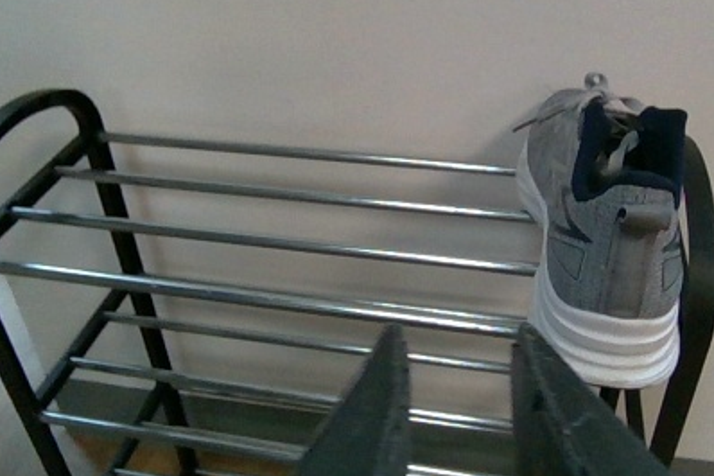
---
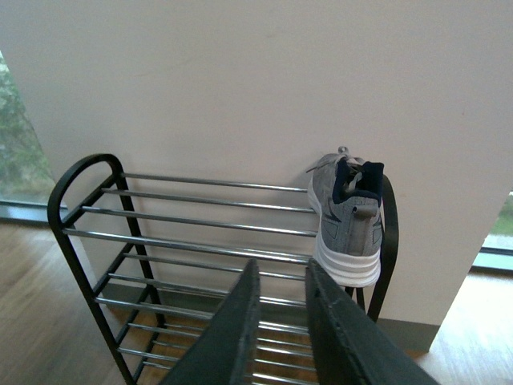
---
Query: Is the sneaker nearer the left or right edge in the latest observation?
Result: right
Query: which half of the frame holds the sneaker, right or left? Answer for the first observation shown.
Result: right
